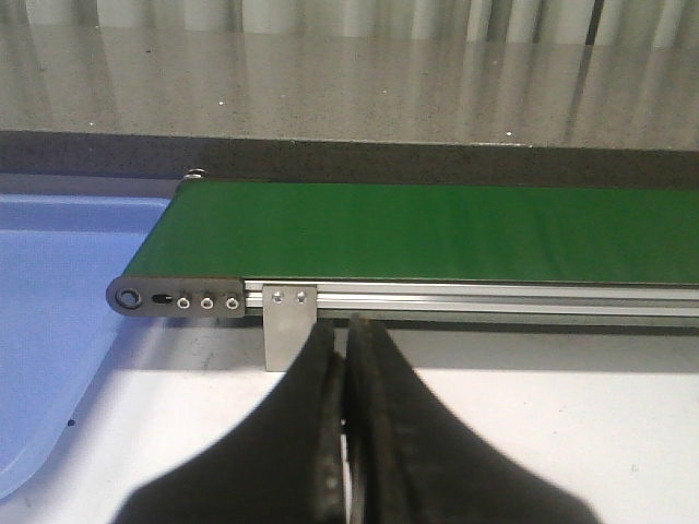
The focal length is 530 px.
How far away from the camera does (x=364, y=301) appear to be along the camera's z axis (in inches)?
13.21

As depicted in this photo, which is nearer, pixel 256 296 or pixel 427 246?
pixel 256 296

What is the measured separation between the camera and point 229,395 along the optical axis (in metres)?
0.340

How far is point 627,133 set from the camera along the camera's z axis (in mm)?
540

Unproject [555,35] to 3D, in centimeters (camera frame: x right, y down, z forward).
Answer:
(41.6, -41.1, 109.6)

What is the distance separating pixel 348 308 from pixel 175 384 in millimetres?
122

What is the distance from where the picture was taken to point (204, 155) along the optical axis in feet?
1.636

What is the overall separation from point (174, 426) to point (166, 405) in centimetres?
1.9

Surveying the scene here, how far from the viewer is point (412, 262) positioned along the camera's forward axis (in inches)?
13.79

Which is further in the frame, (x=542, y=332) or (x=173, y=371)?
(x=542, y=332)

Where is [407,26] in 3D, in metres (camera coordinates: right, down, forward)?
(0.116, -0.428, 1.090)

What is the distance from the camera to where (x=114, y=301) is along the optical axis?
12.92 inches

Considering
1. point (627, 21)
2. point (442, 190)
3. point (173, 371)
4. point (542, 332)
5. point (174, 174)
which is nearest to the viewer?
point (173, 371)

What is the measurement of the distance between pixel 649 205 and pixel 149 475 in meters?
0.408

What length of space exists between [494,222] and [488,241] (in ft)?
0.106

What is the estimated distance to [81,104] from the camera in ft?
1.850

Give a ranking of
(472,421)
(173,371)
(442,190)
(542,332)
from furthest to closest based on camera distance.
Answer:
(442,190) > (542,332) > (173,371) > (472,421)

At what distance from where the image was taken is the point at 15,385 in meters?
0.339

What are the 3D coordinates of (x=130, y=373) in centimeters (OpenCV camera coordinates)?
(-14.4, 8.9, 35.2)

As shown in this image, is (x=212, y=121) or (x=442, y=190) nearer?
(x=442, y=190)

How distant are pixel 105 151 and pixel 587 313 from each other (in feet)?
1.397

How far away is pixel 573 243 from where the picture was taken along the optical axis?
37.8 centimetres

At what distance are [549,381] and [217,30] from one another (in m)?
0.986
